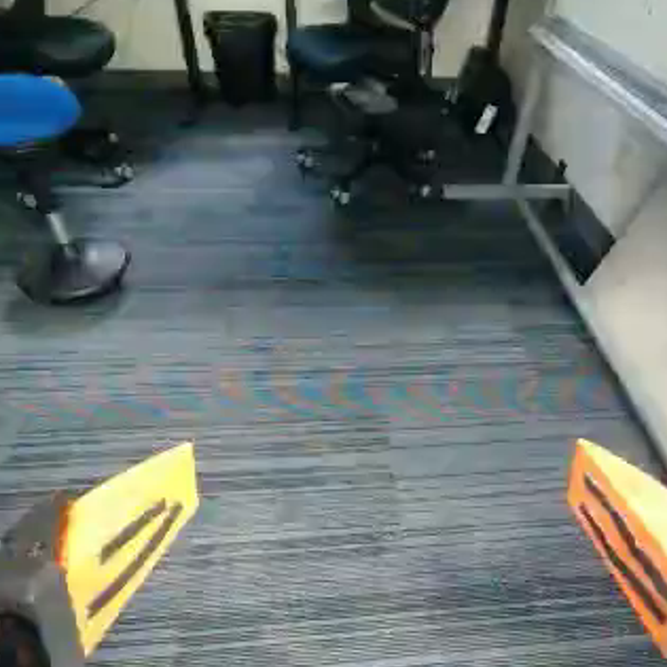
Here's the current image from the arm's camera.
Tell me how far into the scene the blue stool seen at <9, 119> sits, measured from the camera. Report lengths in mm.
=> approx. 1181 mm
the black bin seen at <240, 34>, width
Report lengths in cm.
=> approx. 30.6 cm
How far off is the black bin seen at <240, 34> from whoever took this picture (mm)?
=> approx. 2549 mm
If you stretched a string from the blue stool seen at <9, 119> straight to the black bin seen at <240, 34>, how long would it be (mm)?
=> approx. 1723 mm
